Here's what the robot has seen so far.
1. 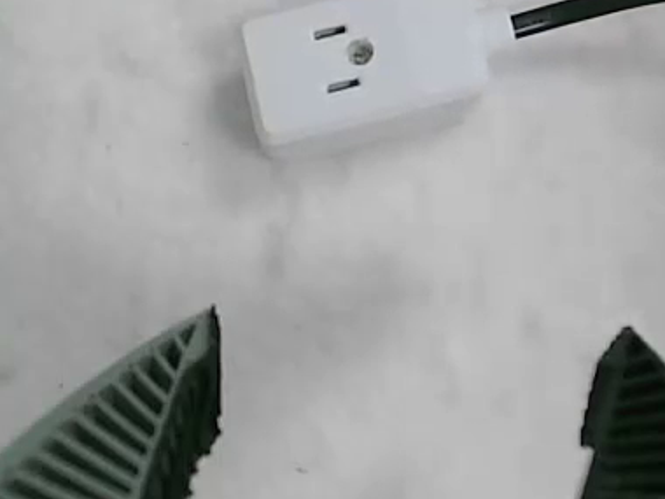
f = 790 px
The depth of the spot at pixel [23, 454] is 9.1 centimeters.
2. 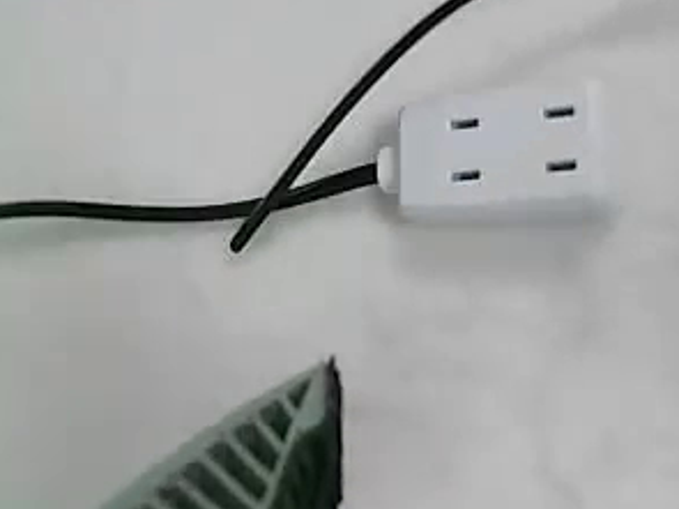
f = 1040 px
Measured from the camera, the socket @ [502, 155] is 21.9 centimeters away.
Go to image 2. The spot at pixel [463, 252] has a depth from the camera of 22.8 centimeters.
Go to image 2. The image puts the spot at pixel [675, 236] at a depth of 21.3 centimeters.
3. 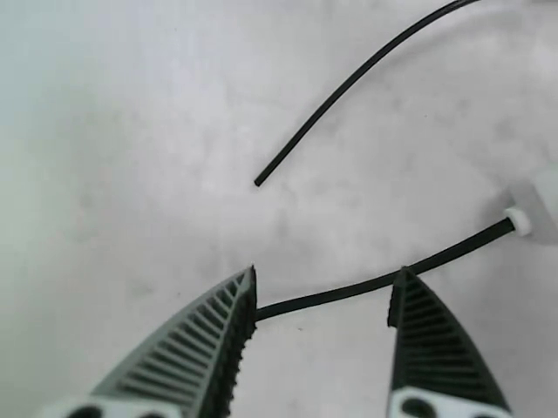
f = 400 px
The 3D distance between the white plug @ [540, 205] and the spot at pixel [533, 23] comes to 6.9 centimeters.
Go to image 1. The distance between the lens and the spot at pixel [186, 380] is 11.0 centimeters.
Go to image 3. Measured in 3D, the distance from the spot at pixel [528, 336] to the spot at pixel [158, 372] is 13.2 centimeters.
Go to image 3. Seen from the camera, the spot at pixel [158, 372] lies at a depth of 8.8 centimeters.
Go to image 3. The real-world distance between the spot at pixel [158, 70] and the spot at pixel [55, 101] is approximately 5.0 centimeters.
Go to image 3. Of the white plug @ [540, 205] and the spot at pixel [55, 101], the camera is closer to the white plug @ [540, 205].
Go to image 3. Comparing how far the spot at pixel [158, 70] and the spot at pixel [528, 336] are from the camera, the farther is the spot at pixel [158, 70].
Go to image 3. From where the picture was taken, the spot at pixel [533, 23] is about 14.6 centimeters away.
